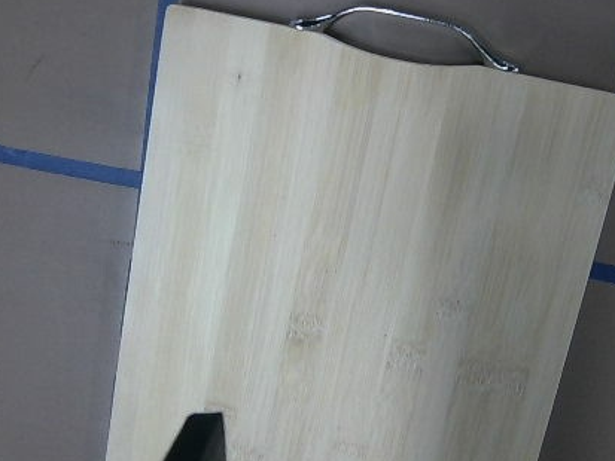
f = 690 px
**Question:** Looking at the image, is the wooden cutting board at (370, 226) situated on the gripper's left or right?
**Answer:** Left, I think.

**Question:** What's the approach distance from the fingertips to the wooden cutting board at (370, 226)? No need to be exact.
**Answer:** 21 cm more.

